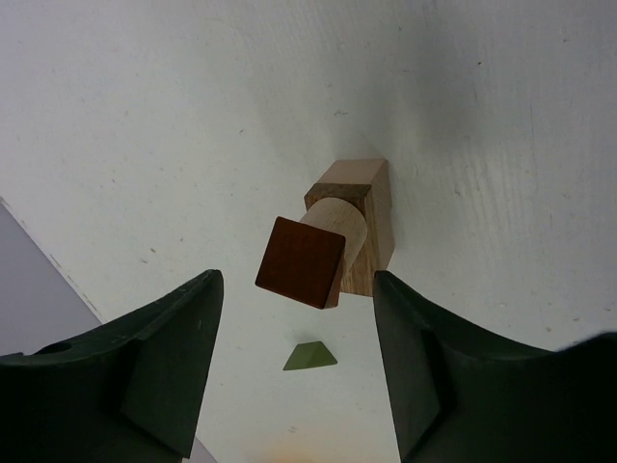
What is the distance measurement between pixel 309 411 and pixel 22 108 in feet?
1.22

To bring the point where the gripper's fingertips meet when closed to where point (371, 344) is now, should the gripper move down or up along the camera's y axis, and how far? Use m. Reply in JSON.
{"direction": "down", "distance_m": 0.060}

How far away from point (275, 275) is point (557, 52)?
0.453 feet

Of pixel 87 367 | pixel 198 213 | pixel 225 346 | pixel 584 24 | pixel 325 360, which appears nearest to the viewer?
pixel 87 367

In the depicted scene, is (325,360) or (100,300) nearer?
(325,360)

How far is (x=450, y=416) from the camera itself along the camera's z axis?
0.227 ft

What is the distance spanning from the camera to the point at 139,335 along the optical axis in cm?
8.3

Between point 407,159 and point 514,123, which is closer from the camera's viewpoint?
point 514,123

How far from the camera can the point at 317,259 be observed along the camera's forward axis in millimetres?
137

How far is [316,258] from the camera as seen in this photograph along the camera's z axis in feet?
0.45

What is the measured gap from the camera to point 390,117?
18.2 centimetres

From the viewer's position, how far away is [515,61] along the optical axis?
0.15 metres

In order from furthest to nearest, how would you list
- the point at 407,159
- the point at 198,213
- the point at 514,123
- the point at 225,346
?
the point at 225,346 > the point at 198,213 > the point at 407,159 > the point at 514,123

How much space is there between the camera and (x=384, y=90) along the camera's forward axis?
6.94 inches

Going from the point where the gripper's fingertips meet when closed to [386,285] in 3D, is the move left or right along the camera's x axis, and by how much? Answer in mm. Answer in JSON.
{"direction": "right", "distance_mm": 32}

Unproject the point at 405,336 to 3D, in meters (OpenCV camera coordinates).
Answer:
(0.024, 0.027, 0.101)

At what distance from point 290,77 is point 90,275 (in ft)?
1.13

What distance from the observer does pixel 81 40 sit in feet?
0.76

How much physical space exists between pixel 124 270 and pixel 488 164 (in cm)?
34.1

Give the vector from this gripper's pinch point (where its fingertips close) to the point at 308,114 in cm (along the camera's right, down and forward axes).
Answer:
(0.5, -8.8, 5.2)

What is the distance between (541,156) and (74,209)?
14.65 inches

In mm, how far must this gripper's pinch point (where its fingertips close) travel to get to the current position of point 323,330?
162

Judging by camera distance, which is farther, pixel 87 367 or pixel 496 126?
pixel 496 126

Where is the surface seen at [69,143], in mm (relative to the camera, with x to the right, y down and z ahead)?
(-194, -72, 294)

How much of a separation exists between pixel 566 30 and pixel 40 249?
51.3cm

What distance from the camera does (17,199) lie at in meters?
0.38

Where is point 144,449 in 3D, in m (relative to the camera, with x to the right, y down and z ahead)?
(-0.038, 0.047, 0.082)
